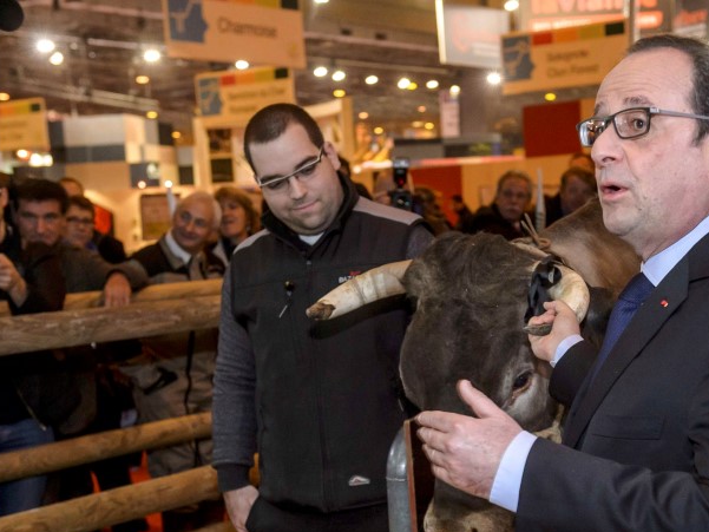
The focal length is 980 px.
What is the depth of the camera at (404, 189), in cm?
545.7
